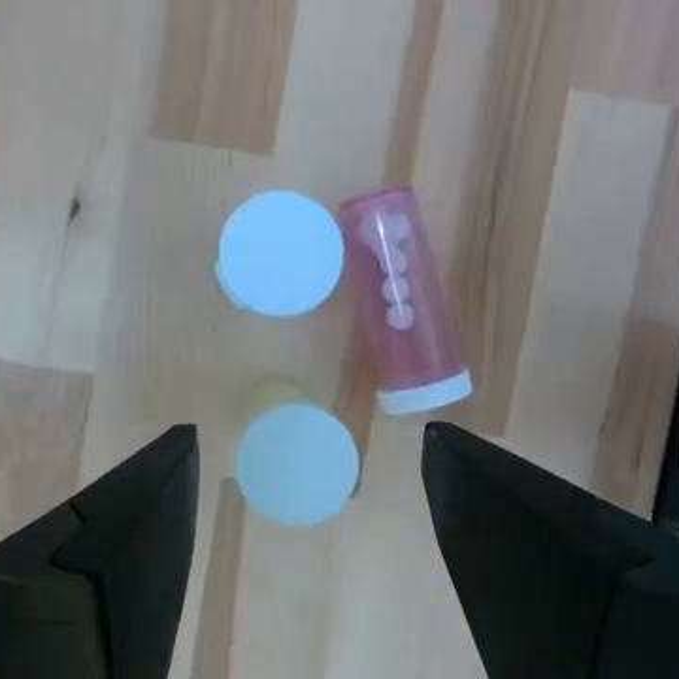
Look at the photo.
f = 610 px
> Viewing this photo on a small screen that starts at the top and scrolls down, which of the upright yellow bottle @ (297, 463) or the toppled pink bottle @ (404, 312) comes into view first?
the toppled pink bottle
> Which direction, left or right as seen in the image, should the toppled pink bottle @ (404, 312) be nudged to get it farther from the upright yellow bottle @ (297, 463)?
right
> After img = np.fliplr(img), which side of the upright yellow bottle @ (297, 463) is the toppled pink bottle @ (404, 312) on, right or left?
left
